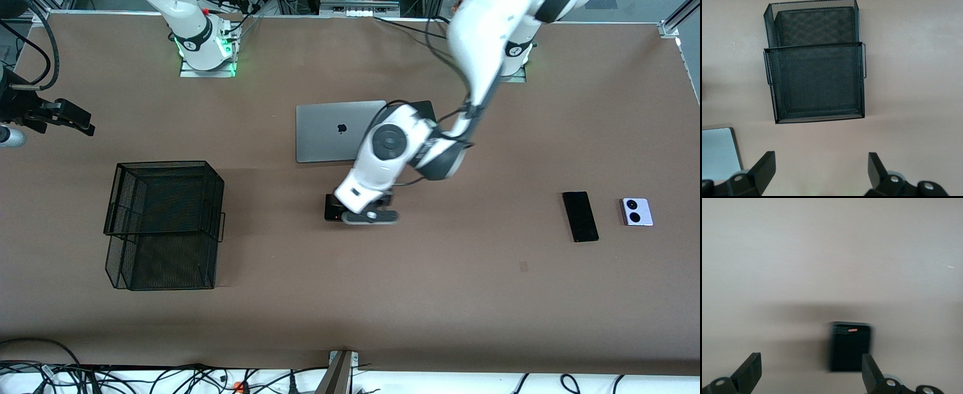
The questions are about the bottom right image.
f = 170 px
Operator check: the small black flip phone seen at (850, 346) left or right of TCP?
right

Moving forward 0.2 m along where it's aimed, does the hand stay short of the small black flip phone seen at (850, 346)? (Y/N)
N.

